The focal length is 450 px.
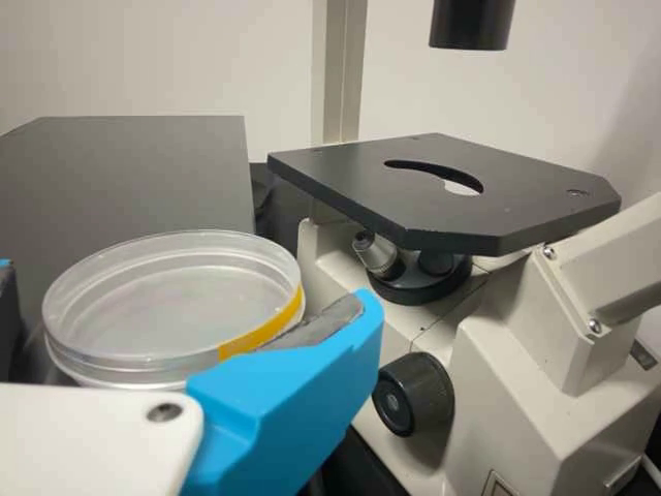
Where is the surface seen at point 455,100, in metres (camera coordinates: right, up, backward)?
(0.152, 0.177, -0.549)

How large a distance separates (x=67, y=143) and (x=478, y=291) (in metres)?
0.395

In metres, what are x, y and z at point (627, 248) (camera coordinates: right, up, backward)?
(0.130, -0.001, -0.199)

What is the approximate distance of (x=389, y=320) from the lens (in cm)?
29.9

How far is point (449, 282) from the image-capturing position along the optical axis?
299 mm

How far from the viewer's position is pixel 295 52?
75.4 cm

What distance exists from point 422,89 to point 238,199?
377 mm

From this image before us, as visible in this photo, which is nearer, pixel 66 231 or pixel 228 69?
pixel 66 231

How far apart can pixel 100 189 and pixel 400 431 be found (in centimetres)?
25.9

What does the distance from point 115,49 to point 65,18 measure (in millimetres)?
84

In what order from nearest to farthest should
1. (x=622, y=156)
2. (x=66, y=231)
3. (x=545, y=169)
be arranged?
(x=66, y=231)
(x=545, y=169)
(x=622, y=156)

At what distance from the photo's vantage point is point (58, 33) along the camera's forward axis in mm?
742

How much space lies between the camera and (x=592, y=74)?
41.3cm

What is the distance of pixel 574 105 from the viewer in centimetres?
43.3

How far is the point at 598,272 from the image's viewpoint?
0.692 feet

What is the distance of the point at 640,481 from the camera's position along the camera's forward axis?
0.944 feet

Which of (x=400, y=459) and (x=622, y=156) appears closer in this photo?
(x=400, y=459)
